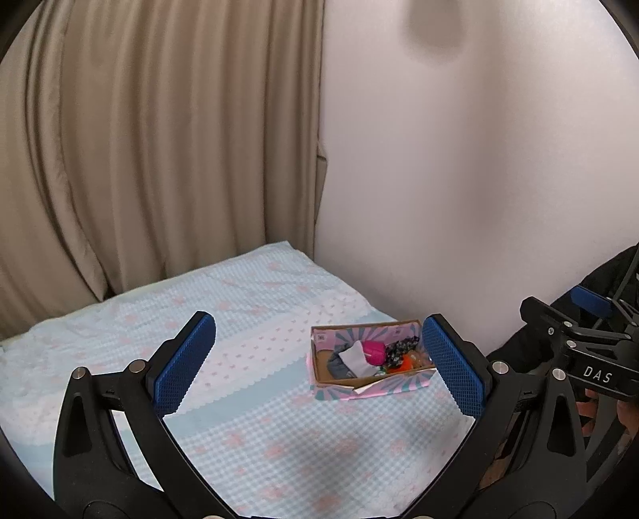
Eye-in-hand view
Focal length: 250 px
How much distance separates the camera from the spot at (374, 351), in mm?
590
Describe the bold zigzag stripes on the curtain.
The curtain has no zigzag stripes; it is plain and hangs in folds.
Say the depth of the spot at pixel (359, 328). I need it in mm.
628
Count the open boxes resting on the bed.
One box
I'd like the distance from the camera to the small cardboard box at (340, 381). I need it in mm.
498
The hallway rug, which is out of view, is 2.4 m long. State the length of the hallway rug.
The hallway rug is 2.4 m long.
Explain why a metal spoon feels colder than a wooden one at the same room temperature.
Metal conducts heat away from your hand faster than wood does.
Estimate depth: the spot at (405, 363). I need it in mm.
586
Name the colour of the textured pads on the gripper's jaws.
Blue
